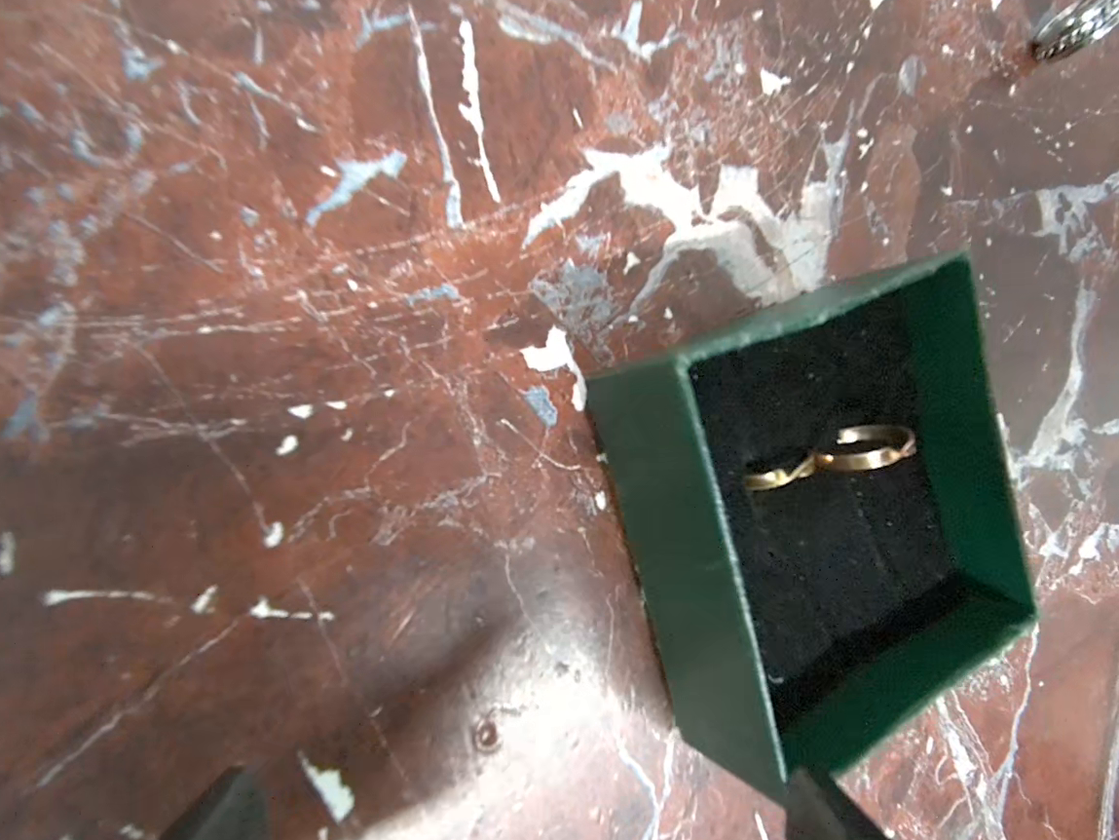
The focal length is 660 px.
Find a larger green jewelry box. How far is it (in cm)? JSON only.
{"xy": [830, 593], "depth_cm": 14.5}
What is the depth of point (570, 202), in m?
0.139
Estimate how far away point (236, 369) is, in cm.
11.2
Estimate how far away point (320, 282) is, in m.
0.118
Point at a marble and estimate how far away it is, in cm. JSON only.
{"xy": [102, 483], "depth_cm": 10.4}
